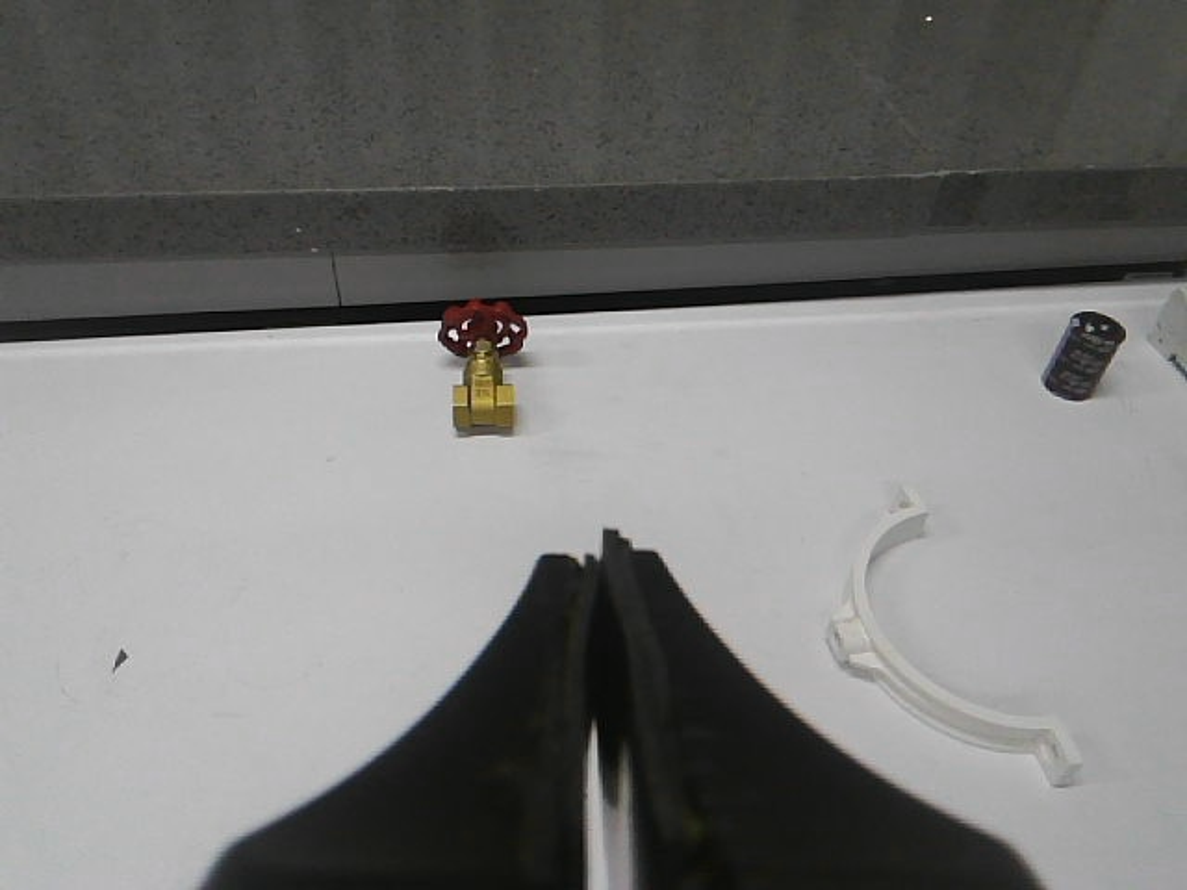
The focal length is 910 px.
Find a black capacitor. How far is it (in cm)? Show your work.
Position in the image: (1095, 334)
Opposite edges: (1063, 398), (1104, 315)
Size in pixels = √((1104 - 1063)² + (398 - 315)²) = 93 px
Physical size ≈ 5.3 cm
Depth = focal length · physical size / size in pixels = 910 · 5.3 / 93 = 51.9 cm
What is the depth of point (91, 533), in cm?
44.8
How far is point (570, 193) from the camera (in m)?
0.527
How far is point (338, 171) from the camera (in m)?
0.524
